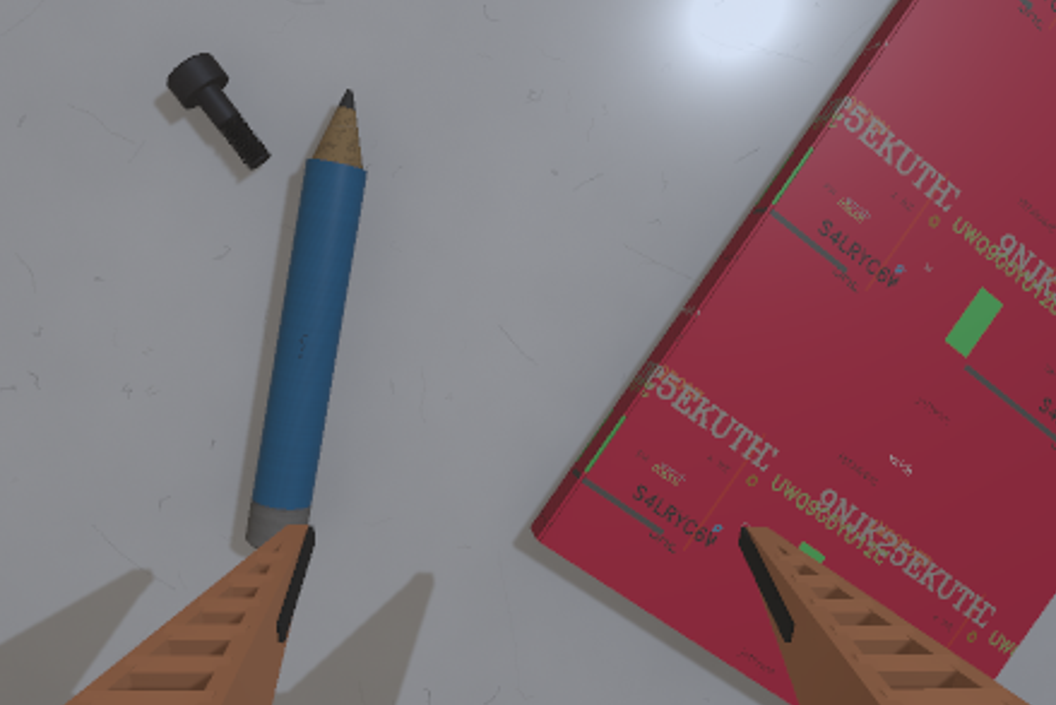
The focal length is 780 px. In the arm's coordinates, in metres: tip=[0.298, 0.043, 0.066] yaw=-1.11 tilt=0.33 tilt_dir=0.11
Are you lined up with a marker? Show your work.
Marker: pixel (309, 328)
Where the gripper would land: (470, 424)
Offset right in the picture ≈ -0.049 m
Offset up in the picture ≈ 0.032 m
Picture right, in the arm's axes = (cos(yaw), sin(yaw)) = (cos(-1.11), sin(-1.11)) = (0.445, -0.896)
Picture up, in the arm's axes = (-sin(yaw), cos(yaw)) = (0.896, 0.445)
Move = offset right · picture right + offset up · picture up = -0.049 · (0.445, -0.896) + 0.032 · (0.896, 0.445) = (0.007, 0.058) m
Goal = tip + move = (0.298, 0.043) + (0.007, 0.058) = (0.305, 0.101) m
Distance to move = √(0.007² + 0.058²) = 0.058 m
Lined up (within 0.02 m)? 0.058 ≥ 0.02, so no
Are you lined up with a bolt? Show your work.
Bolt: pixel (217, 107)
Where the gripper would land: (470, 424)
Offset right in the picture ≈ -0.073 m
Offset up in the picture ≈ 0.093 m
Picture right, in the arm's axes = (cos(yaw), sin(yaw)) = (cos(-1.11), sin(-1.11)) = (0.445, -0.896)
Picture up, in the arm's axes = (-sin(yaw), cos(yaw)) = (0.896, 0.445)
Move = offset right · picture right + offset up · picture up = -0.073 · (0.445, -0.896) + 0.093 · (0.896, 0.445) = (0.051, 0.107) m
Goal = tip + move = (0.298, 0.043) + (0.051, 0.107) = (0.349, 0.150) m
Distance to move = √(0.051² + 0.107²) = 0.119 m
Lined up (within 0.02 m)? 0.119 ≥ 0.02, so no
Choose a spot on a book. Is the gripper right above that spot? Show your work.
Book: pixel (893, 335)
Where the gripper would land: (470, 424)
Offset right in the picture ≈ 0.135 m
Offset up in the picture ≈ 0.030 m
Picture right, in the arm's axes = (cos(yaw), sin(yaw)) = (cos(-1.11), sin(-1.11)) = (0.445, -0.896)
Picture up, in the arm's axes = (-sin(yaw), cos(yaw)) = (0.896, 0.445)
Move = offset right · picture right + offset up · picture up = 0.135 · (0.445, -0.896) + 0.030 · (0.896, 0.445) = (0.087, -0.108) m
Goal = tip + move = (0.298, 0.043) + (0.087, -0.108) = (0.385, -0.065) m
Distance to move = √(0.087² + (-0.108)²) = 0.139 m
Lined up (within 0.02 m)? 0.139 ≥ 0.02, so no
